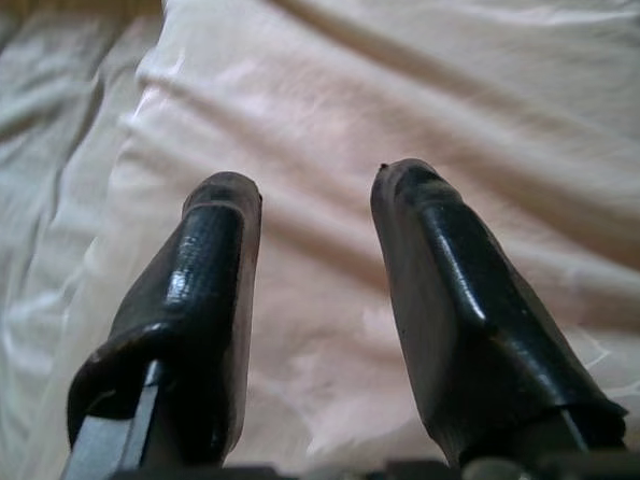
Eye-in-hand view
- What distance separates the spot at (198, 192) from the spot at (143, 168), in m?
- 0.183 m
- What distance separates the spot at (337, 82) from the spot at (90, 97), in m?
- 0.339 m
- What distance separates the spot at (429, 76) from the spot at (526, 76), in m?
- 0.051 m
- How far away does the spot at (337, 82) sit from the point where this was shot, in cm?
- 24.5 cm
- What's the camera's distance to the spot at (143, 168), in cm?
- 24.4 cm
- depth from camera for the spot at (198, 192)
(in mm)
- 82 mm
